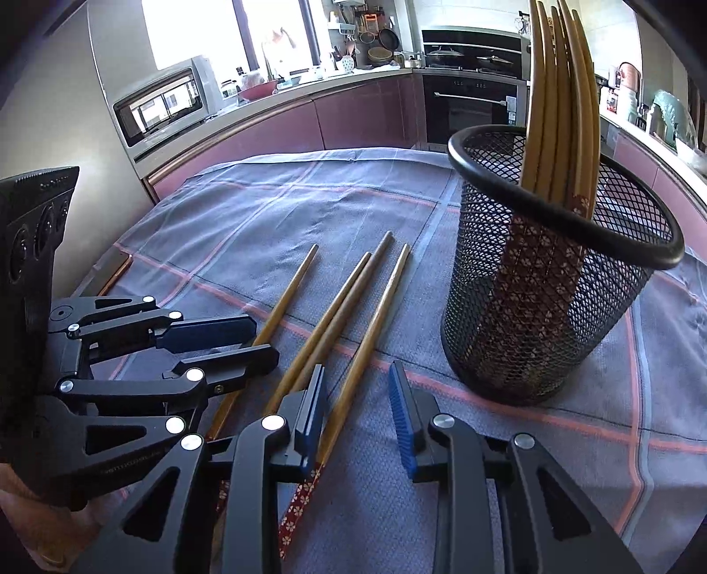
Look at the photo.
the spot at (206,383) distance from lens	9.7 cm
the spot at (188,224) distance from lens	26.9 cm
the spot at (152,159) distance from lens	43.5 cm
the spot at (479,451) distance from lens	6.2 cm
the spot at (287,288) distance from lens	17.2 cm
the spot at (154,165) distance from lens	44.6 cm
